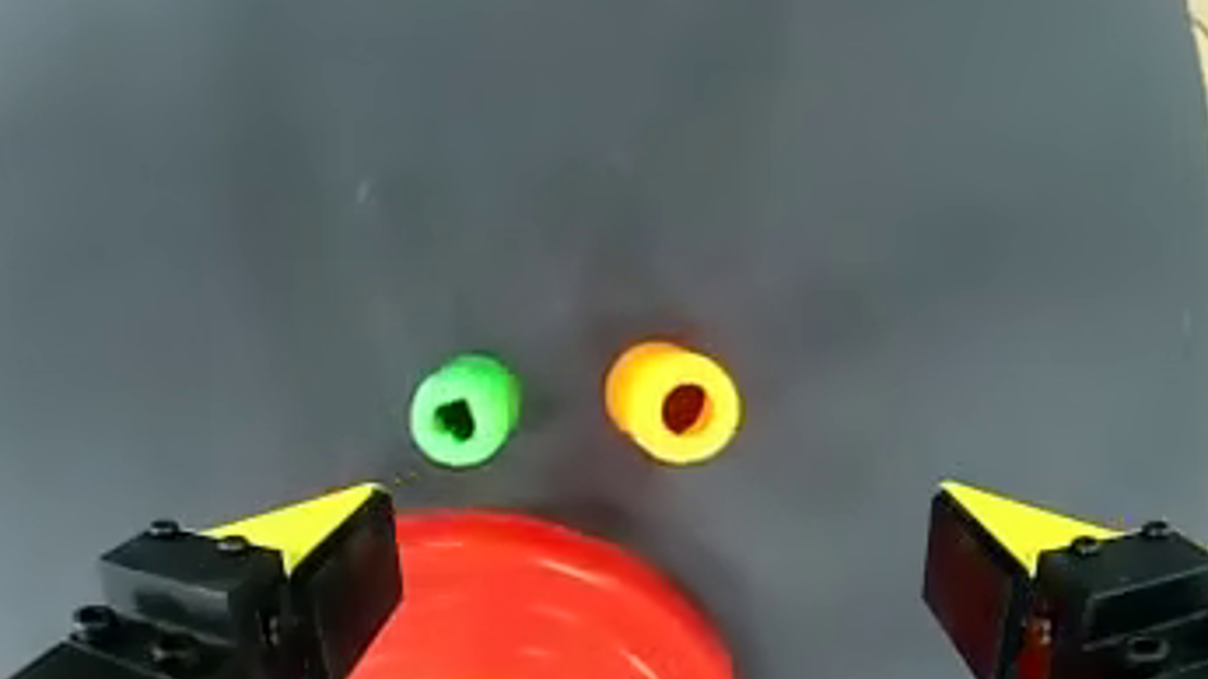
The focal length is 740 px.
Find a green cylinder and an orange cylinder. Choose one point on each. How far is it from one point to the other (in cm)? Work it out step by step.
Green cylinder: pixel (470, 400), depth ≈ 17.3 cm
Orange cylinder: pixel (674, 400), depth ≈ 19.0 cm
Difference in the image plane ≈ 4.9 cm
Depth difference = 19.0 - 17.3 = 1.7 cm
Distance = sqrt(difference in the image plane^2 + depth difference^2) = sqrt(4.9^2 + 1.7^2) = 5.2 cm
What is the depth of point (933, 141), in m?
0.258
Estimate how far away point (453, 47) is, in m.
0.235
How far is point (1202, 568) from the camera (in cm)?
6.3
